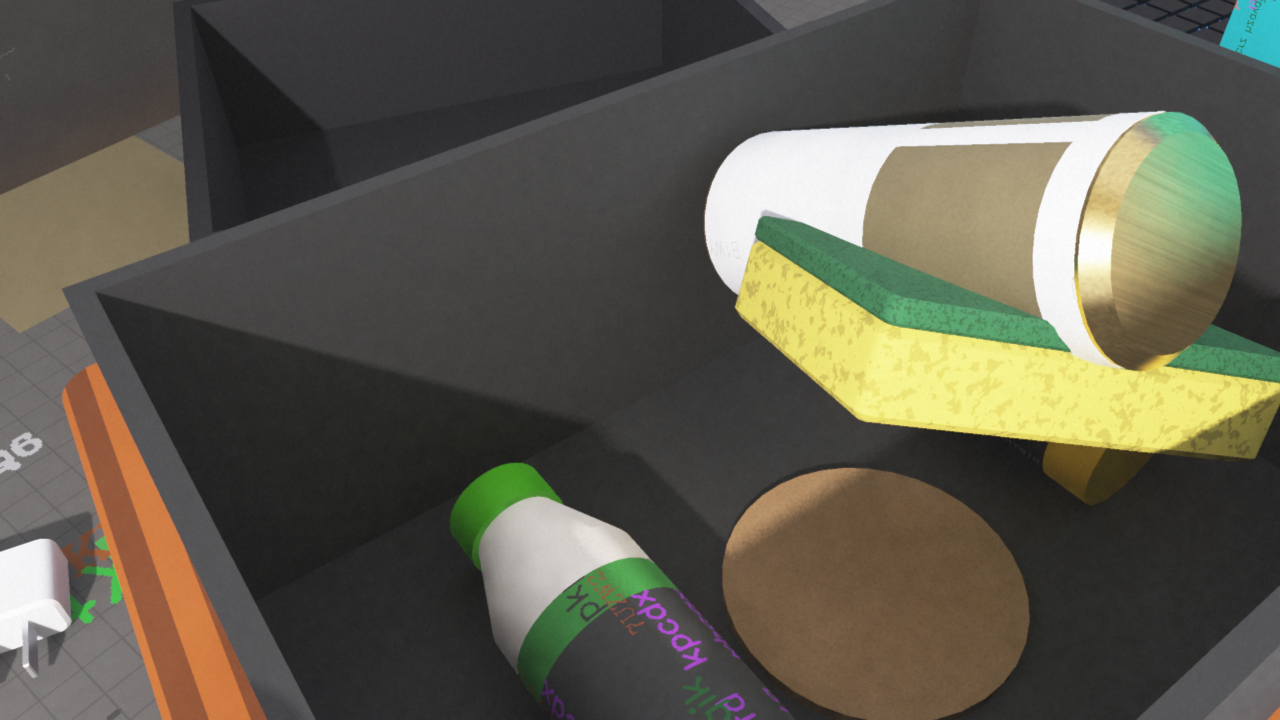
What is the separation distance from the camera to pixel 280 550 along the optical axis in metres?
0.29

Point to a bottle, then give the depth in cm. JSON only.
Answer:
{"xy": [594, 613], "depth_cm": 23.7}

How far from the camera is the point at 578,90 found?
0.52 meters

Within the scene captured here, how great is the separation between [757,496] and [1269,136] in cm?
18.1

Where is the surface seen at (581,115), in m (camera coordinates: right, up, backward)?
(-0.016, 0.065, -0.266)

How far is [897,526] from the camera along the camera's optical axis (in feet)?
1.00

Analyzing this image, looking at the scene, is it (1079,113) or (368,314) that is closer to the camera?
(368,314)

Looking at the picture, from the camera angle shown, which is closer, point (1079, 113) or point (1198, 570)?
point (1198, 570)

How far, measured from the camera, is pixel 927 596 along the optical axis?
11.25 inches

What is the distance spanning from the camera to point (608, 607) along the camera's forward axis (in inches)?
9.33

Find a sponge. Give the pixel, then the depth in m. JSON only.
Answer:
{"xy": [989, 358], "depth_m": 0.203}

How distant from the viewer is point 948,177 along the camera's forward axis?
0.726 ft

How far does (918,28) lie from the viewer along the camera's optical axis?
1.087 feet

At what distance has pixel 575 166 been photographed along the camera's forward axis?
27.5cm

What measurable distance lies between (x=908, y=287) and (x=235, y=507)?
0.606 feet

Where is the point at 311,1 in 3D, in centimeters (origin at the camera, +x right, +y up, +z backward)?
(-15.0, 16.4, -45.6)

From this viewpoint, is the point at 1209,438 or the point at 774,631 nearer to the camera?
the point at 1209,438

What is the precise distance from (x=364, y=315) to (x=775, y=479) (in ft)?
0.47

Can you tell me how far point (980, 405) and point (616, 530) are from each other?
10.1 centimetres
